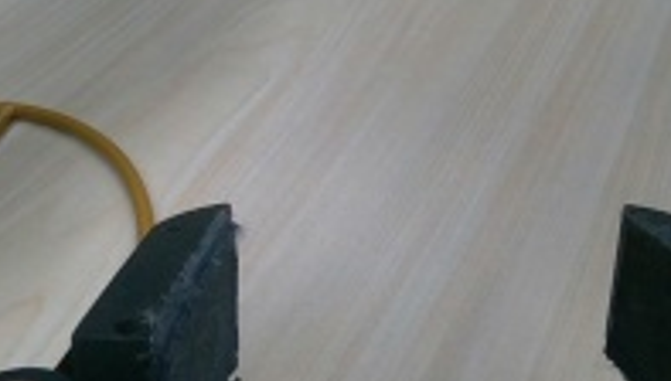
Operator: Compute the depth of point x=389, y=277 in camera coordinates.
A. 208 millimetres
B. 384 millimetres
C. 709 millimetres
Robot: A
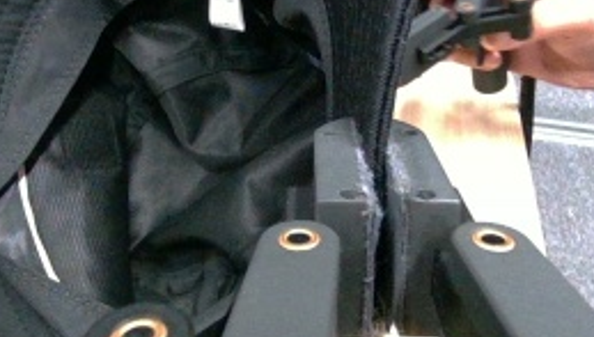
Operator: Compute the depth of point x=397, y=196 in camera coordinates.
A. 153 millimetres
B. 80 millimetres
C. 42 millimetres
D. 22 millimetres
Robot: B
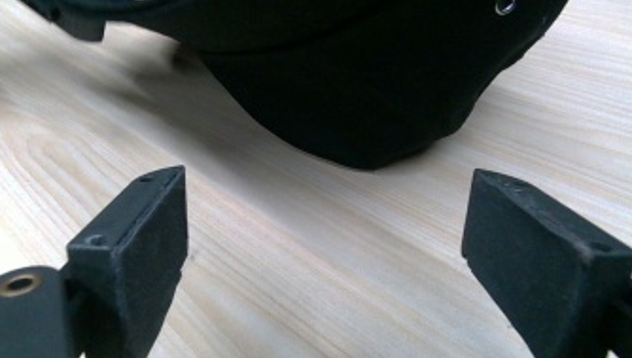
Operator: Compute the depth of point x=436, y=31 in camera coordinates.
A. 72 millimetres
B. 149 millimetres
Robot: B
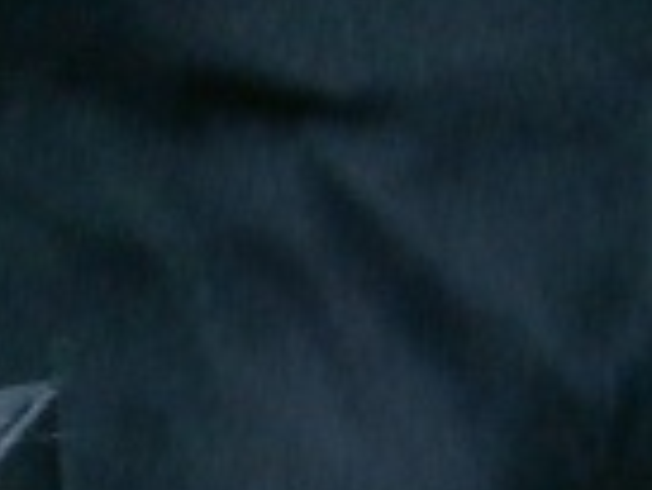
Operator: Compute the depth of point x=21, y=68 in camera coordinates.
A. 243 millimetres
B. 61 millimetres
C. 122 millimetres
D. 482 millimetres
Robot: C
